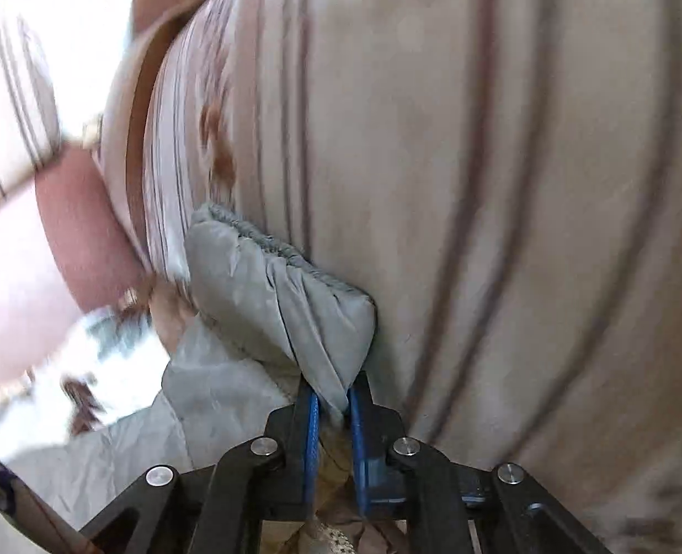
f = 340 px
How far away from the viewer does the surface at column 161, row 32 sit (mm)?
approx. 258 mm
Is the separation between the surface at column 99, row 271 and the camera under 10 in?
no
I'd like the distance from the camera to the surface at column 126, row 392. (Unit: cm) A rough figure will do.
approx. 31 cm
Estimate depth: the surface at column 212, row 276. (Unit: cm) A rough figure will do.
approx. 13 cm
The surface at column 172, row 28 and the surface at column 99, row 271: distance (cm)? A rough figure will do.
approx. 32 cm
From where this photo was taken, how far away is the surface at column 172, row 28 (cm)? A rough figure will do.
approx. 26 cm
